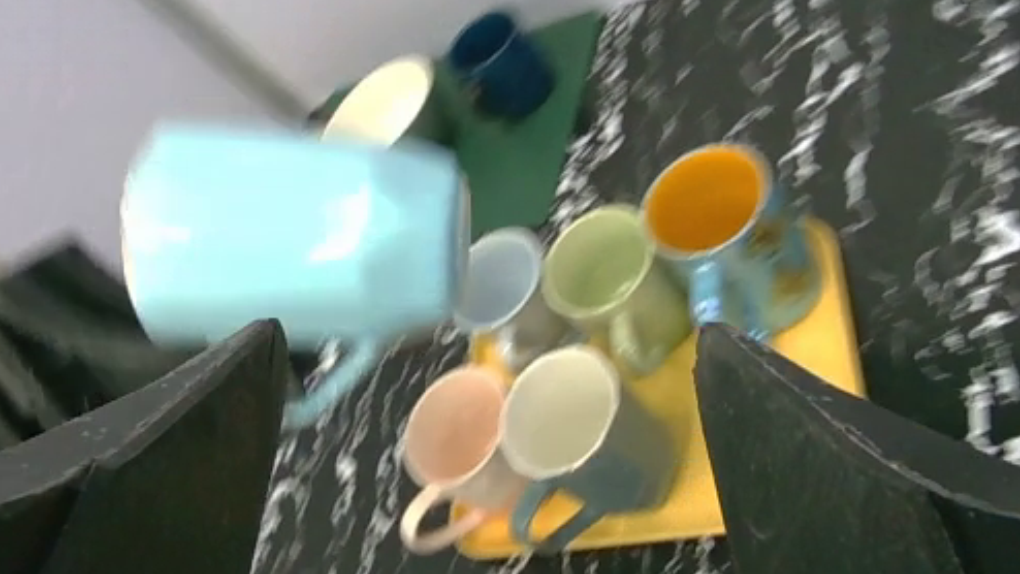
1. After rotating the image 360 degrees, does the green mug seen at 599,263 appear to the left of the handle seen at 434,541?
No.
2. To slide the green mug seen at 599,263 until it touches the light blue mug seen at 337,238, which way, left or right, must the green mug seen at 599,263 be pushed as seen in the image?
Left.
